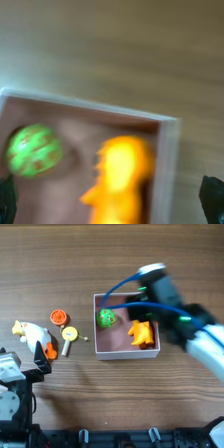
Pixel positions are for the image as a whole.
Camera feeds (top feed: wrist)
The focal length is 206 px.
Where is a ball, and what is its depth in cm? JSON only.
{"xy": [34, 150], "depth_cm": 24.0}
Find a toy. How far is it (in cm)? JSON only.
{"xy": [121, 170], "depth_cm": 22.9}
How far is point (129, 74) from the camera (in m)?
0.330
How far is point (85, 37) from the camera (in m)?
0.353
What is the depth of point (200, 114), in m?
0.308
